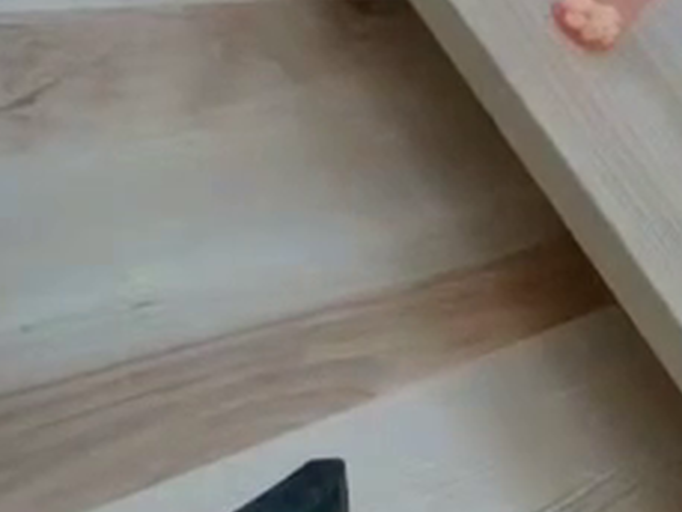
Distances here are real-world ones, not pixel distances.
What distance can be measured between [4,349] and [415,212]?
12.4 cm

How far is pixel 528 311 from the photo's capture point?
0.284 meters

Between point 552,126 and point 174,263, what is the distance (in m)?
0.105

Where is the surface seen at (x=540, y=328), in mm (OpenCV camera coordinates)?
(59, 22, 281)

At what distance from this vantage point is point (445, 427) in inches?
9.73

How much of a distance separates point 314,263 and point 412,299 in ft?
0.096

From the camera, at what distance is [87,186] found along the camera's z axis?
0.246 meters

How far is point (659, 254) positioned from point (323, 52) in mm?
126

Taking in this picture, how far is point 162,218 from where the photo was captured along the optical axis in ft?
0.819

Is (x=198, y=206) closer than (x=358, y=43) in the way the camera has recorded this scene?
Yes

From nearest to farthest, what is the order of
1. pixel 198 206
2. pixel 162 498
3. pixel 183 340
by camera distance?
1. pixel 162 498
2. pixel 183 340
3. pixel 198 206

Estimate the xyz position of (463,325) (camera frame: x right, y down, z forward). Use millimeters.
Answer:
(35, 20, 270)

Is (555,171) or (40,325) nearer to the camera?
(40,325)

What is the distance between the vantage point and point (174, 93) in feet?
0.903

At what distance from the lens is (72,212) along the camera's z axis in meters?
0.240

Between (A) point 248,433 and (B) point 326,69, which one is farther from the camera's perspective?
(B) point 326,69

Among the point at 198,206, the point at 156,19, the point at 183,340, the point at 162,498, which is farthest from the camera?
the point at 156,19

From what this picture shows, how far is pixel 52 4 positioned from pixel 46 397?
0.117m

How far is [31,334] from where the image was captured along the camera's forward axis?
217 mm

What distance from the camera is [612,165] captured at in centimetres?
26.2

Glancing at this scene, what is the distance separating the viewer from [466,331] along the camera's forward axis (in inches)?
10.59

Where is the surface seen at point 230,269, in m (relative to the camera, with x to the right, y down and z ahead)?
(-0.027, 0.004, 0.249)

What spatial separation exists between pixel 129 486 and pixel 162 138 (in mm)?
99
